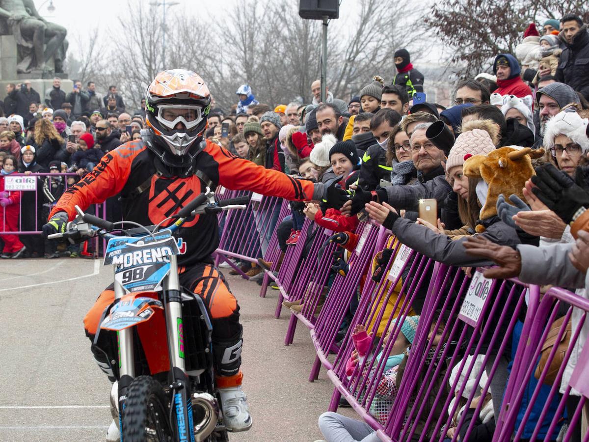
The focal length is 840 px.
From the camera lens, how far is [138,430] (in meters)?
3.49

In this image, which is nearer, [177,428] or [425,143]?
[177,428]

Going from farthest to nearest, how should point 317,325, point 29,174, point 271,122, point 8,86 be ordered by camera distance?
point 8,86, point 29,174, point 271,122, point 317,325

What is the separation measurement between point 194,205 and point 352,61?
98.0ft

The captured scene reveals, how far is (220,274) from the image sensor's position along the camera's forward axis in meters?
4.88

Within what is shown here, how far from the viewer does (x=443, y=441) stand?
4255 millimetres

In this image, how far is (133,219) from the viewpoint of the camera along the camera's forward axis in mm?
4858

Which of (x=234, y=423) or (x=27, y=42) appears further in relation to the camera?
(x=27, y=42)

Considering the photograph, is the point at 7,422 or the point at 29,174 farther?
the point at 29,174

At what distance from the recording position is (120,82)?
1701 inches

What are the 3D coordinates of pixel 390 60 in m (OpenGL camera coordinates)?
(3.97, 6.60, -34.38)

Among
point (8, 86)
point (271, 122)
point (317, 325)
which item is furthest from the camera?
point (8, 86)

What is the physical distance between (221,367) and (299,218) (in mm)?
4504

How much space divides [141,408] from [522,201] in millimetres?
1926

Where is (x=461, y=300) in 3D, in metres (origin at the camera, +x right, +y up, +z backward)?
(0.88, -0.42, -4.41)

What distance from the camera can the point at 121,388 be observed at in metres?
3.94

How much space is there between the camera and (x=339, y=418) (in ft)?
15.5

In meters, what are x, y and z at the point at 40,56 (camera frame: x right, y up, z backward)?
(-8.32, 5.37, -27.30)

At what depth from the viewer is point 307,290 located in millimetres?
7481

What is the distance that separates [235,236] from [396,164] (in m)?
5.86

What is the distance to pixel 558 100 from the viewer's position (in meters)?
6.95

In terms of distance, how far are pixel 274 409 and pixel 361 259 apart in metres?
1.24

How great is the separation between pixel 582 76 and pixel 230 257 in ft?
20.4
